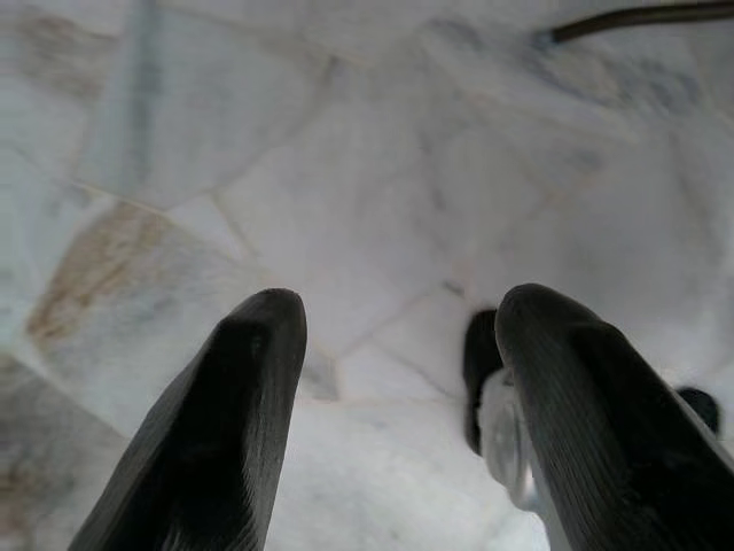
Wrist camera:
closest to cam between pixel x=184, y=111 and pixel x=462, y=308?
Pixel x=462, y=308 is the nearer one.
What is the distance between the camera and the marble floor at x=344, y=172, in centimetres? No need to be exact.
Maybe 70 cm.
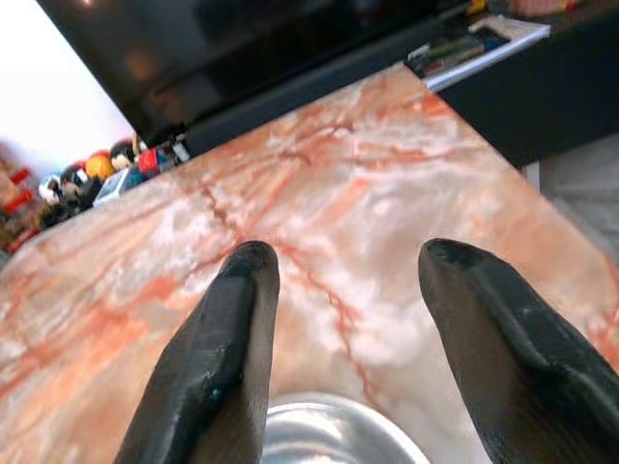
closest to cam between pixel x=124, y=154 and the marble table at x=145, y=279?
The marble table at x=145, y=279 is the nearer one.
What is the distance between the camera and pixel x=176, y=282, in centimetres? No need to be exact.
Maybe 45 cm.
